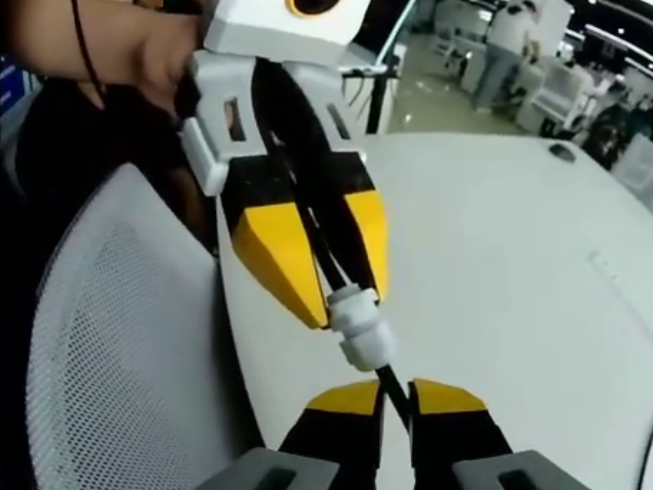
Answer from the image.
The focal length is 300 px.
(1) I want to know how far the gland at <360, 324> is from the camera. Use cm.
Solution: 10.2 cm
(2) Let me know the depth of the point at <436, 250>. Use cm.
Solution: 39.4 cm
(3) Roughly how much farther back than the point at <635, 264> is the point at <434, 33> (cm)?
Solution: 361.9 cm
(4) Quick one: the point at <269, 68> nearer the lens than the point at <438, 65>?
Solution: Yes
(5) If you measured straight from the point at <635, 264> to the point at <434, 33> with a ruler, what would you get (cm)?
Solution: 526.3 cm
